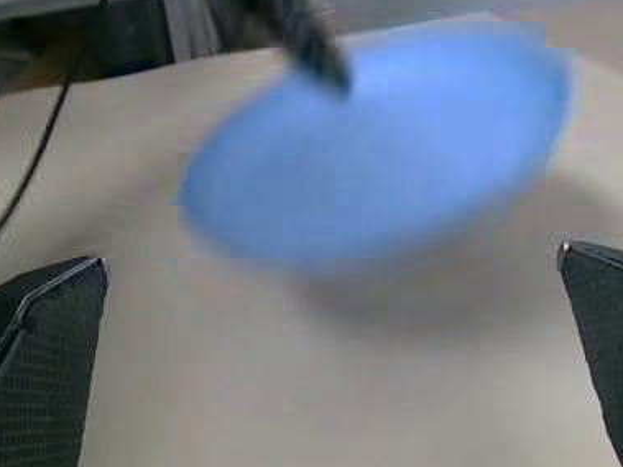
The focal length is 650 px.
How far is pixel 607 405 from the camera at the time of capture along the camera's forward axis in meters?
0.092

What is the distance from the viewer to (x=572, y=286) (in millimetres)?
101

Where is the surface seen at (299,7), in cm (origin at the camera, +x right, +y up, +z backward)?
(-0.7, 11.9, -34.0)

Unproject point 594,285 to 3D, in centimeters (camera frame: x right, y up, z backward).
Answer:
(4.0, -0.7, -9.5)

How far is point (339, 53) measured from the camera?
37.3 cm

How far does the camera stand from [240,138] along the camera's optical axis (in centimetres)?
39.1

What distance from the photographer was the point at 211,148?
1.279 feet

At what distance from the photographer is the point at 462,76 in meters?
0.365

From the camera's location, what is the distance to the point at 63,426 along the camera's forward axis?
2.98 inches

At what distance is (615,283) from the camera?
89 millimetres

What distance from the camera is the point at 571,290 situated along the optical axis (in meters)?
0.102
